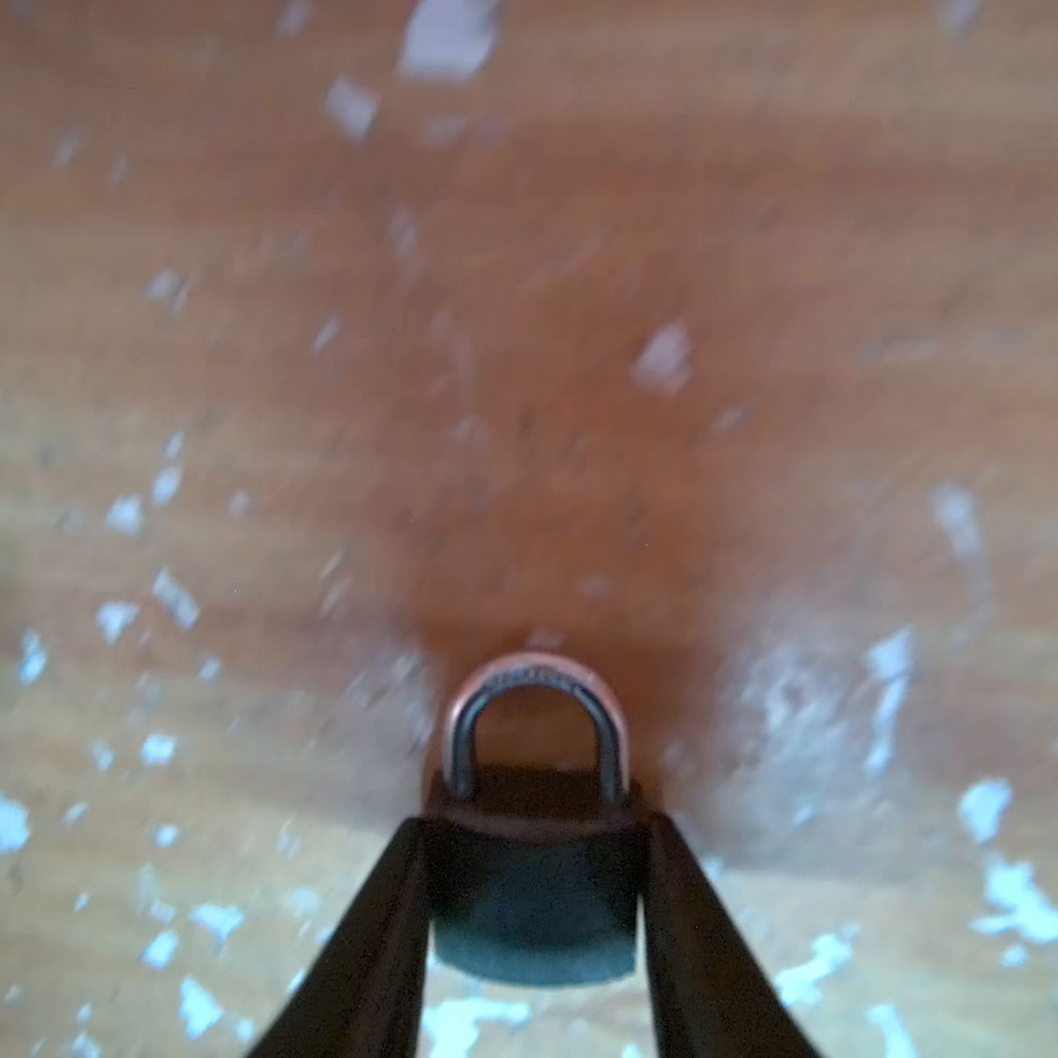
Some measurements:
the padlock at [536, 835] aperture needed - 3 cm
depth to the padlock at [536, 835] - 8 cm
